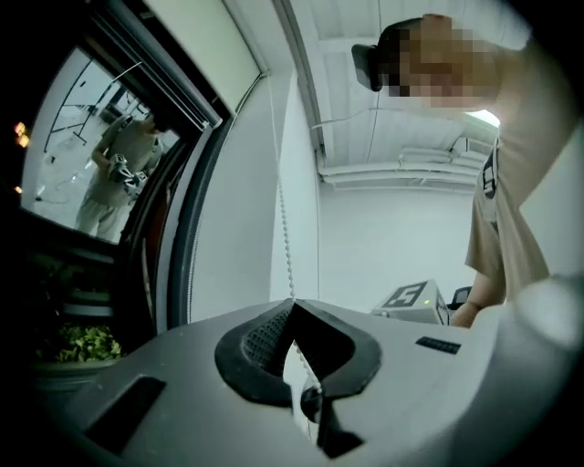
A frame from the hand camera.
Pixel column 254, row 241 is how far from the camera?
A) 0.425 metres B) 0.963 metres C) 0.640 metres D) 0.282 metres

D

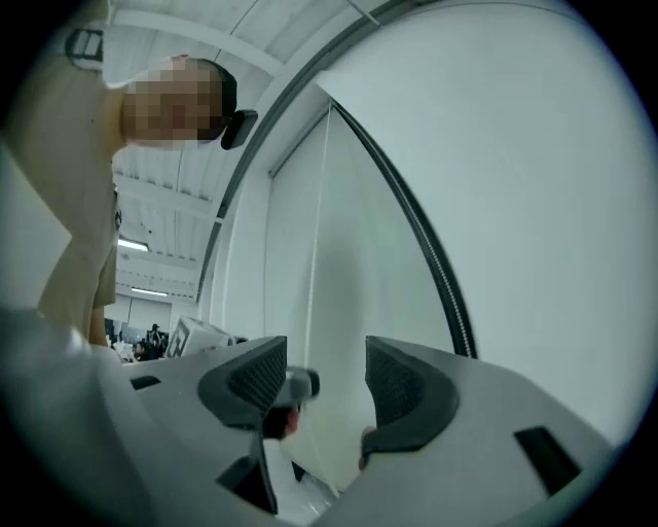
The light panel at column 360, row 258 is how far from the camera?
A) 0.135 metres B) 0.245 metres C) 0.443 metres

C

